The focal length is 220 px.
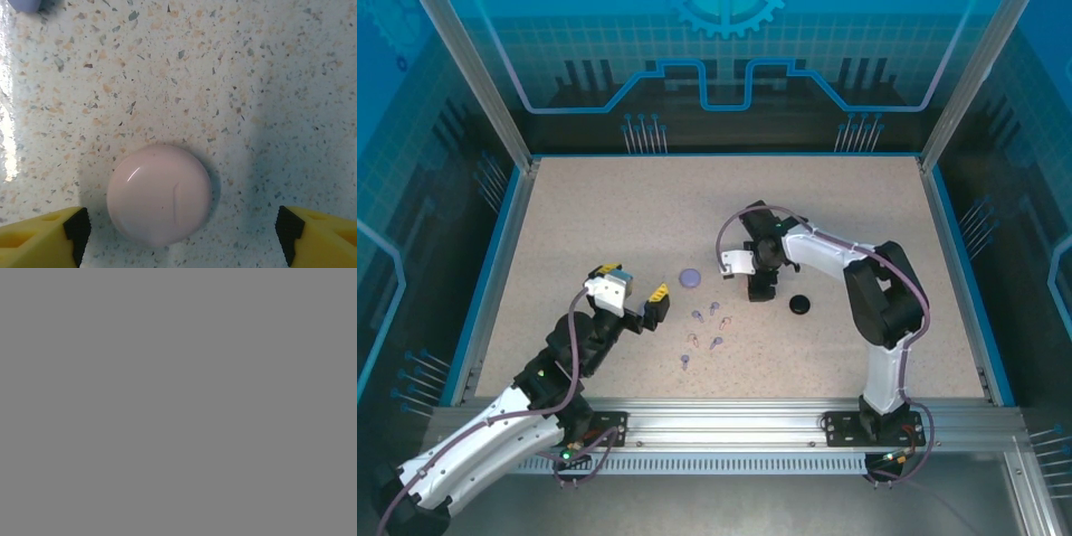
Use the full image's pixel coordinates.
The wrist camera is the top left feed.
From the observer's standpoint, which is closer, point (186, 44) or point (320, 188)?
point (186, 44)

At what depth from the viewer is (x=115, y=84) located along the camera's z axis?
0.329ft

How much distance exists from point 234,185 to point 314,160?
0.171ft

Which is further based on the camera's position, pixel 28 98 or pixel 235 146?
pixel 235 146

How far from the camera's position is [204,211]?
104mm

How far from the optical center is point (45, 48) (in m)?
0.09

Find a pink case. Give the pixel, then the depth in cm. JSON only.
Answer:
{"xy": [159, 195], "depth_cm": 9.7}

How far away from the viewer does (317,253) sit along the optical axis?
2.62 inches

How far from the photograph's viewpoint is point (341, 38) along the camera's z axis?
0.12 meters

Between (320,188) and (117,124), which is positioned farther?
(320,188)

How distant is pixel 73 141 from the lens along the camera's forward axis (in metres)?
0.10

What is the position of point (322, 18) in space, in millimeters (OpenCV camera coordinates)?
(73, -60, 111)

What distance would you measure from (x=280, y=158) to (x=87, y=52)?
0.374 ft

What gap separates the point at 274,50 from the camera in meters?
0.11

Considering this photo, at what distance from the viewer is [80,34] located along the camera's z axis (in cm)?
9.3

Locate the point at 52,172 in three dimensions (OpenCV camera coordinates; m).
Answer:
(-0.061, 0.018, 0.104)

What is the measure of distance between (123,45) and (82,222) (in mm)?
77

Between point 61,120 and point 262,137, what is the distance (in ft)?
0.34
